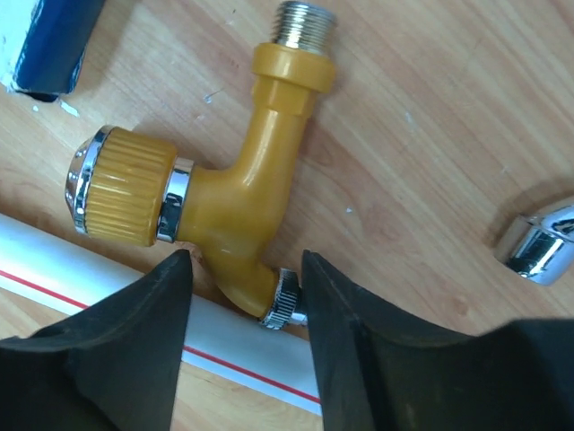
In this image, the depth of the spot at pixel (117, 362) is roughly 64 millimeters.
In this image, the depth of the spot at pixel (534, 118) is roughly 147 millimeters.
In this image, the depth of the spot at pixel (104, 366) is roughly 59 millimeters.
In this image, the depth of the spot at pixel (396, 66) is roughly 140 millimeters.
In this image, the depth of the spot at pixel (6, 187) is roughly 146 millimeters.
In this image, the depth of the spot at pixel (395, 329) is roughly 77 millimeters.
